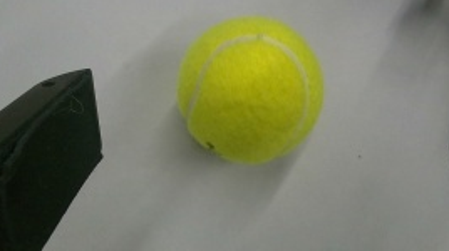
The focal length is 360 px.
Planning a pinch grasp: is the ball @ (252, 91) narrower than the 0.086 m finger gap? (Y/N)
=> Y.
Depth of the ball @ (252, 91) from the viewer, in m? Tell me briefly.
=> It's 0.135 m away.
